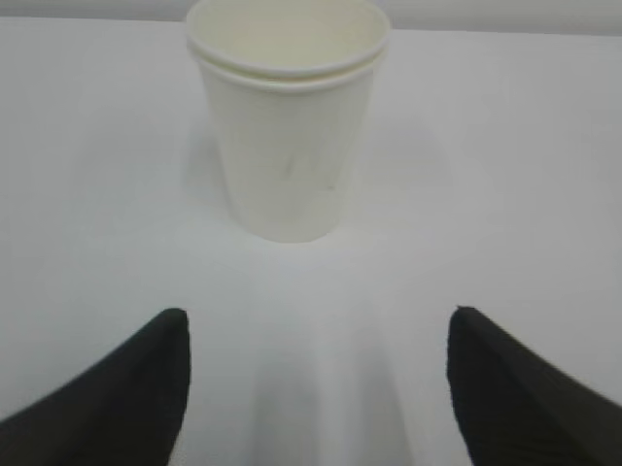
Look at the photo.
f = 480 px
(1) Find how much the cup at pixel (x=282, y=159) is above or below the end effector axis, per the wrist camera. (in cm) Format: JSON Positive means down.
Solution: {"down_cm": -3.1}
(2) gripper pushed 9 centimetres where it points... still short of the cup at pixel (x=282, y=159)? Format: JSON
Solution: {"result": false}
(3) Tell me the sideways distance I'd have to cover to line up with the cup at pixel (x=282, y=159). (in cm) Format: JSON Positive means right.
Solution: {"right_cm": -1.3}
